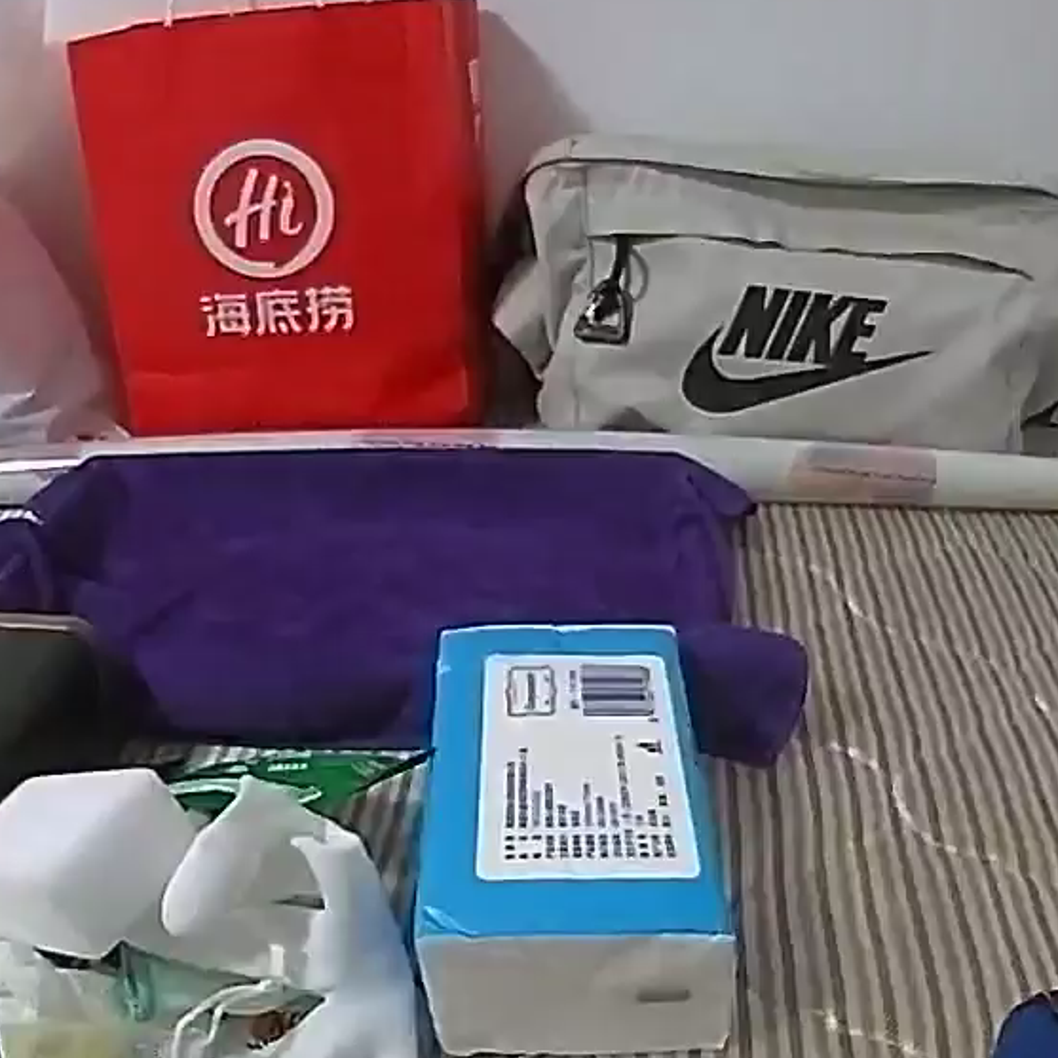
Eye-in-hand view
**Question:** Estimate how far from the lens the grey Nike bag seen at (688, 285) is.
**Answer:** ~63.5 cm

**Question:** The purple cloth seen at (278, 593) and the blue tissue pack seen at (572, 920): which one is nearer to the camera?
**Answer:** the blue tissue pack

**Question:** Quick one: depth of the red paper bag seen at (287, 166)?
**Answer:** ~63.0 cm

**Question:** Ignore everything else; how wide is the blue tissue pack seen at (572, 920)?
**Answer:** ~8.9 cm

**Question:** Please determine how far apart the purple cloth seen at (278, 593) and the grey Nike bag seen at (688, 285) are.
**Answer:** ~28.7 cm

